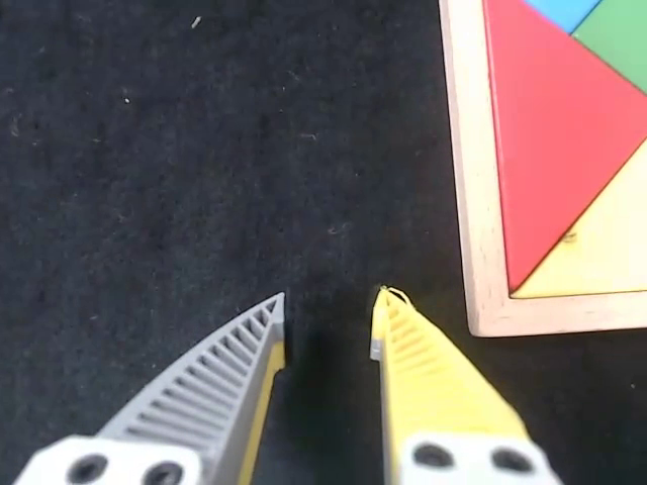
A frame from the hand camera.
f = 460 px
1. Tell me the distance from the viewpoint to the point at (369, 394). Report lengths in mm.
~135 millimeters.
2. farther from camera: the point at (35, 79) or the point at (432, 328)?
The point at (35, 79).
3. the depth at the point at (154, 340), in mm?
~138 millimeters.
4. How long would a straight line from the point at (567, 305) to the point at (369, 394) be, in mm?
~63 millimeters.
